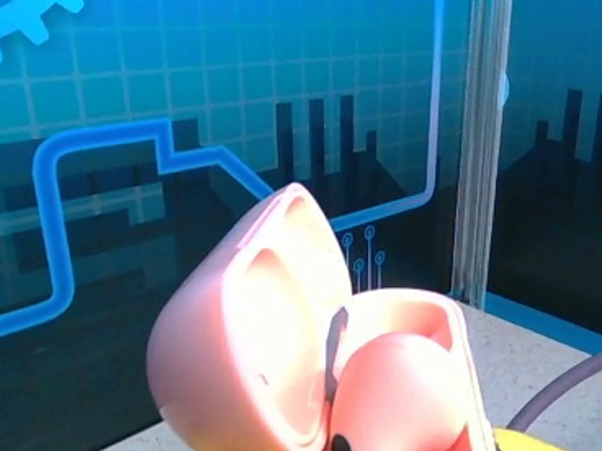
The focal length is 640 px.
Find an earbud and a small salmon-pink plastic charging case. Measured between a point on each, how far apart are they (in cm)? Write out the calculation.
Earbud: at (396, 415), depth ~ 6.9 cm
Small salmon-pink plastic charging case: at (236, 348), depth ~ 5.8 cm
Offset in the image plane ~ 1.7 cm
Depth offset = 6.9 - 5.8 = 1.1 cm
Straight-line distance = sqrt(offset in the image plane**2 + depth offset**2) = sqrt(1.7**2 + 1.1**2) = 2.0 cm
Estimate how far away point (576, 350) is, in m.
0.777
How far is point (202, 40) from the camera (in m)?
0.564
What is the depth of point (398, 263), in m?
0.842
